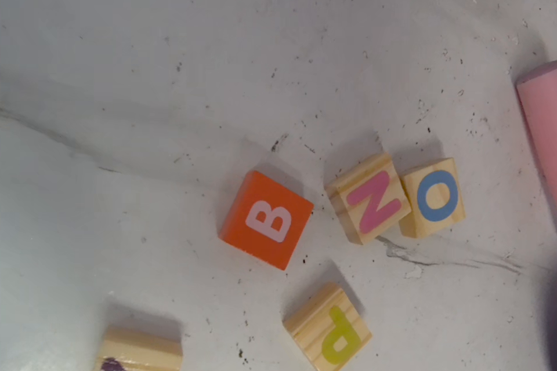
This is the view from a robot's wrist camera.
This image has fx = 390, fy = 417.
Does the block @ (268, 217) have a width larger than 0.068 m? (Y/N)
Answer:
N
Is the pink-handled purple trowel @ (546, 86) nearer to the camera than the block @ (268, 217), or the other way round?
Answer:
Looking at the block @ (268, 217) and the pink-handled purple trowel @ (546, 86), what sits nearer the lens is the block.
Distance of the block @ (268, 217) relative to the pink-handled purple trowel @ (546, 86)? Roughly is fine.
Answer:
The distance separating the pink-handled purple trowel @ (546, 86) and the block @ (268, 217) is roughly 16 cm.
